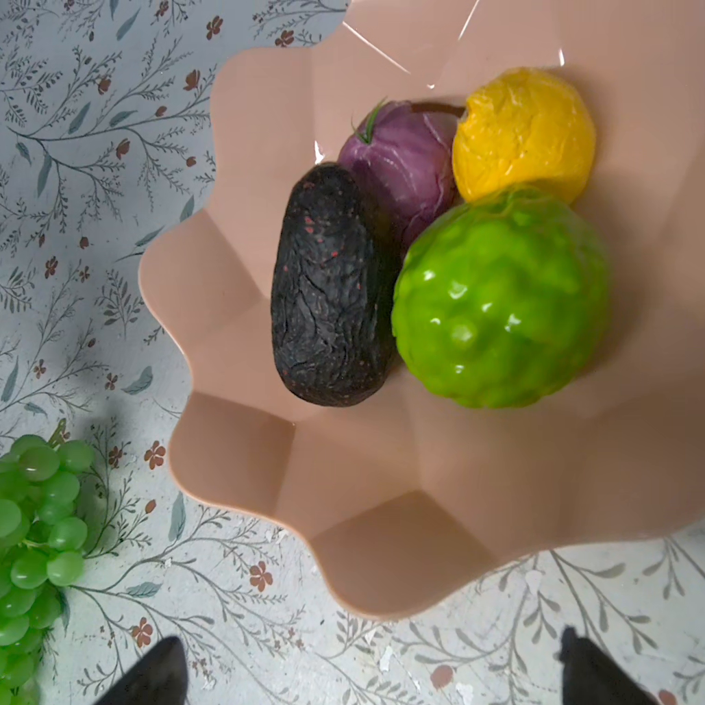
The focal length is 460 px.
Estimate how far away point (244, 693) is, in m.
0.233
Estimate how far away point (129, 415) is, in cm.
30.2
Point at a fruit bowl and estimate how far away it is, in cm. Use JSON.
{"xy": [421, 489], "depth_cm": 18.7}
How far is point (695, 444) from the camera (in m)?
0.124
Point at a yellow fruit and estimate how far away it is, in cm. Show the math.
Pixel: (525, 138)
Edge pixels: (456, 134), (595, 135)
Size in pixels = √((595 - 456)² + (135 - 134)²) = 139 px
True size ≈ 5.0 cm
Depth = focal length · true size / size in pixels = 460 · 5.0 / 139 = 16.5 cm
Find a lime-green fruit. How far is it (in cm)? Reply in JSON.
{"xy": [503, 286], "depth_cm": 13.0}
